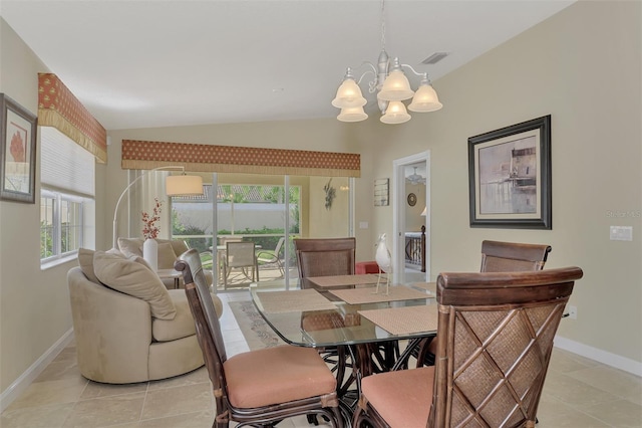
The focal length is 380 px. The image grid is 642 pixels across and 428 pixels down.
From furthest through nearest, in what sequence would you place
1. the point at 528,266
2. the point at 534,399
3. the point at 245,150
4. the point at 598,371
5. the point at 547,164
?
the point at 245,150 → the point at 547,164 → the point at 598,371 → the point at 528,266 → the point at 534,399

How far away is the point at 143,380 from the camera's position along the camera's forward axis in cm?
262

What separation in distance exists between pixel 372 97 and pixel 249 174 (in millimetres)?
2263

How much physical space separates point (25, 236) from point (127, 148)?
3027mm

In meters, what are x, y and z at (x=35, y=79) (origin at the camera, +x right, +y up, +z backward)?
(-2.19, 1.03, -2.88)

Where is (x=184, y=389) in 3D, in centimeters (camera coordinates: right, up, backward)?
(-93, -119, -256)

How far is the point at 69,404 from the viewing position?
2340 mm

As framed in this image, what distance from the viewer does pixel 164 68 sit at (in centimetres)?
336

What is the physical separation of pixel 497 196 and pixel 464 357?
3.26 metres

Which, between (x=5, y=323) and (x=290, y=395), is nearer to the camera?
(x=290, y=395)

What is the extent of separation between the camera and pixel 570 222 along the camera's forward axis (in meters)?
3.21

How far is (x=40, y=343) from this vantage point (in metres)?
2.89

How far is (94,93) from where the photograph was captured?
12.3ft

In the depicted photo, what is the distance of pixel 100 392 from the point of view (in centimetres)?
252

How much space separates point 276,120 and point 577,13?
162 inches

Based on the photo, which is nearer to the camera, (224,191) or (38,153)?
(38,153)

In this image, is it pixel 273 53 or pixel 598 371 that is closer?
pixel 598 371

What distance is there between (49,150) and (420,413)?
3.71 meters

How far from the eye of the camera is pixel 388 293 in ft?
7.09

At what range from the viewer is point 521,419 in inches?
46.3

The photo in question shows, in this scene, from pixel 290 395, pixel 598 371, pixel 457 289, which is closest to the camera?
pixel 457 289

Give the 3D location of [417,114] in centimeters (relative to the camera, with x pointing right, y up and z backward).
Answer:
(135, 139, -524)

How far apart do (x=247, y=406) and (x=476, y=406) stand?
2.89 feet
